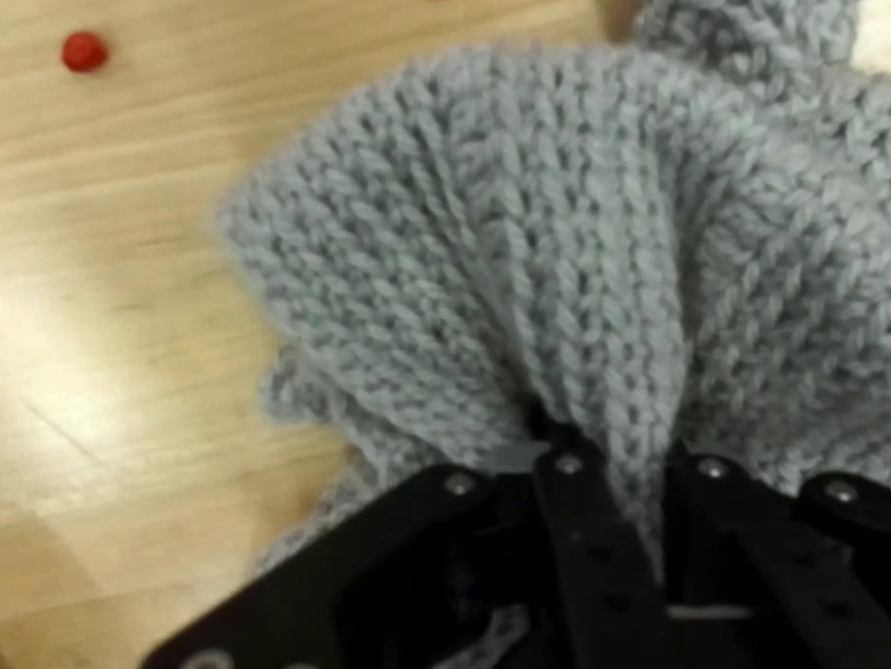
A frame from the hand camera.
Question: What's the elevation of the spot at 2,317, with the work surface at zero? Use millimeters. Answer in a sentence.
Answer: It's 0mm up.

